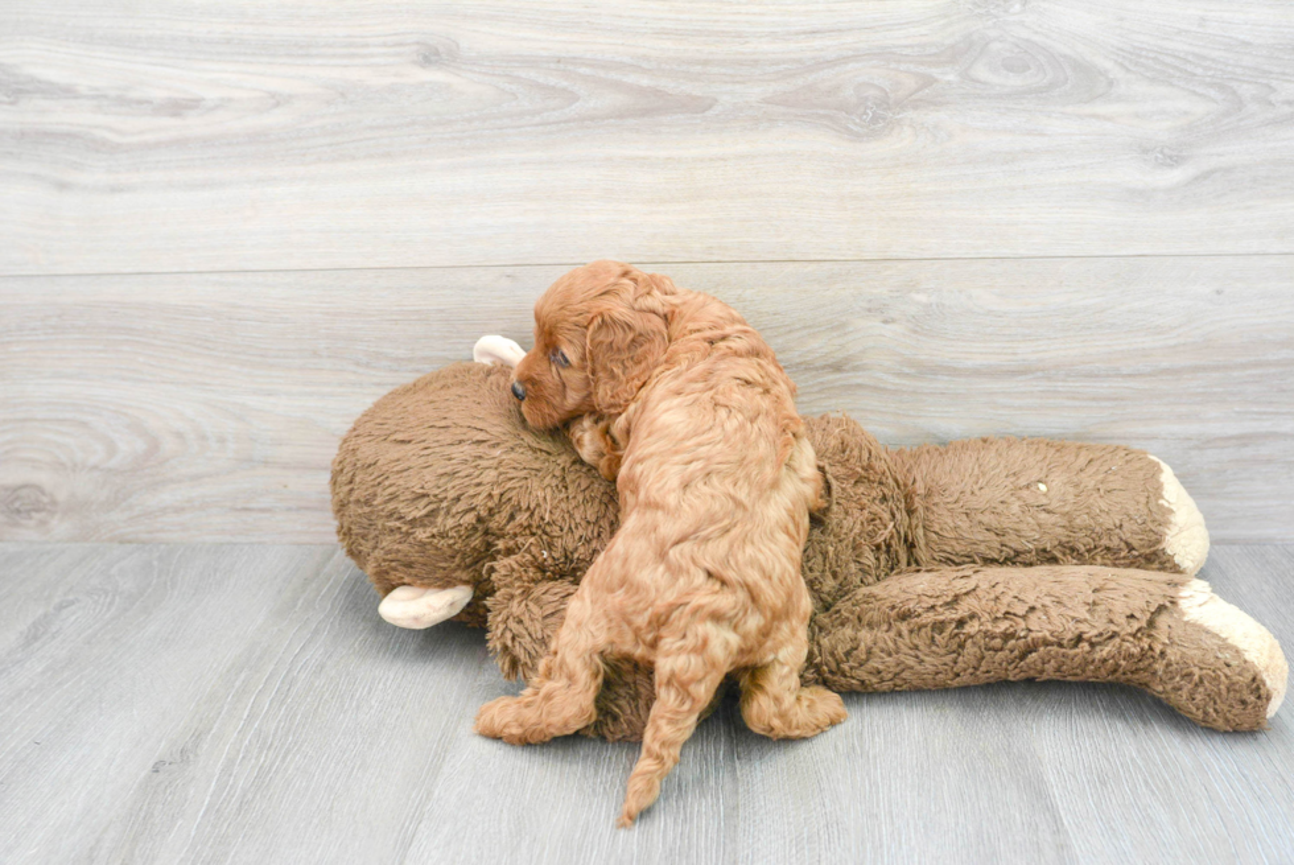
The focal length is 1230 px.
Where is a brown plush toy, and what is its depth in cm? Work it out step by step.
Location: (868, 555)
Endpoints: (333, 495), (1270, 634)
Apparent span = sqrt((1270 - 333)**2 + (634 - 495)**2) = 947 px
True span ~ 57.0 cm
Distance = focal length * true span / apparent span = 1230 * 57.0 / 947 = 74.0 cm
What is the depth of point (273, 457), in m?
0.899
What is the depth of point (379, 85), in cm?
79.7
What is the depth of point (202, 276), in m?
0.853
